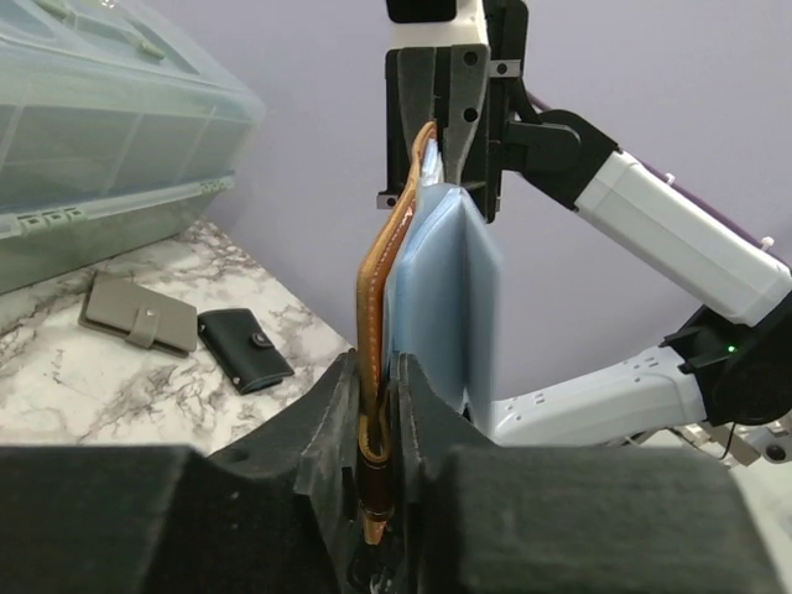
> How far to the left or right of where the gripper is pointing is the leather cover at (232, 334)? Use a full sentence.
For the fingers to line up with the leather cover at (232, 334), the hand should shift 18.2 centimetres left.
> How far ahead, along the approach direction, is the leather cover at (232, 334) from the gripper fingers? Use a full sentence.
Along the tool axis, the leather cover at (232, 334) sits beyond the tool tip by 24.1 centimetres.
